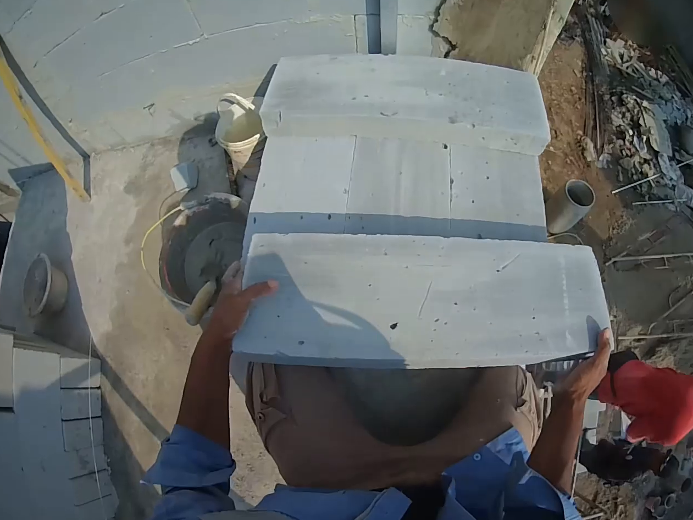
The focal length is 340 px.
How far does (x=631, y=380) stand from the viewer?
39.32 inches

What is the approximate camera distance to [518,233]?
0.589 metres

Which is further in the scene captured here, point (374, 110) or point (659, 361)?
point (659, 361)

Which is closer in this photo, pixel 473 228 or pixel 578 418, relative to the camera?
pixel 578 418

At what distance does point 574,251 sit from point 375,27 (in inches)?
24.63

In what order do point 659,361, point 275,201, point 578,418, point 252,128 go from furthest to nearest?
point 659,361
point 252,128
point 275,201
point 578,418

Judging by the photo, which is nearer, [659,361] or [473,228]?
[473,228]

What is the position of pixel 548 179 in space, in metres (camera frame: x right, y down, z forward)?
(2.795, -1.183, 4.040)

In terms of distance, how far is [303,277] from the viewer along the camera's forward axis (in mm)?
501

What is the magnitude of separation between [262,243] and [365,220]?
202 millimetres

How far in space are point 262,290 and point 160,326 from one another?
2.099ft

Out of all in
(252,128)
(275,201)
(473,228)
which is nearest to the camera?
(473,228)

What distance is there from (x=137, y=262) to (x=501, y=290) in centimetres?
103.6

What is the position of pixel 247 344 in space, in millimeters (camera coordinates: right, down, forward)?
(-145, 119, 462)

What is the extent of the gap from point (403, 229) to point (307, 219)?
0.599ft

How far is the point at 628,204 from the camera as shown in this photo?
3.600 m

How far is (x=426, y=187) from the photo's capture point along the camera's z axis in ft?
2.073

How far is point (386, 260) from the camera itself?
50.8 centimetres

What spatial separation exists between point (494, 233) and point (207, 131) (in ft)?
3.207

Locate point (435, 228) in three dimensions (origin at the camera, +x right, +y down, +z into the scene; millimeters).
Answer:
(162, -59, 602)

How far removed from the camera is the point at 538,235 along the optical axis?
58.3cm

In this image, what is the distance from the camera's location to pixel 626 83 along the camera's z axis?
3.867m

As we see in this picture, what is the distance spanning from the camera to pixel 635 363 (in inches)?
40.99
